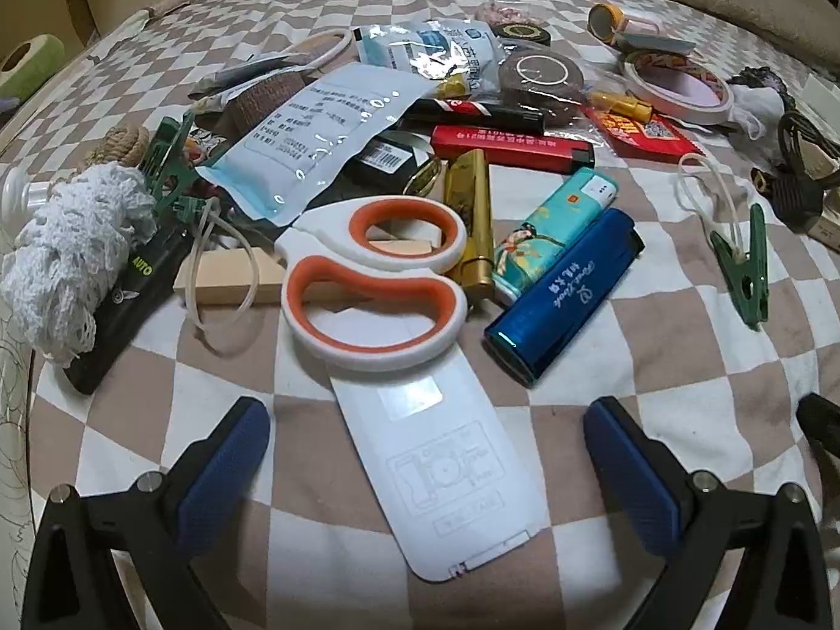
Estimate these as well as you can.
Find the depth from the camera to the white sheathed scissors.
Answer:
around 116 millimeters
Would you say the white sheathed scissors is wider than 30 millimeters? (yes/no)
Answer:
yes
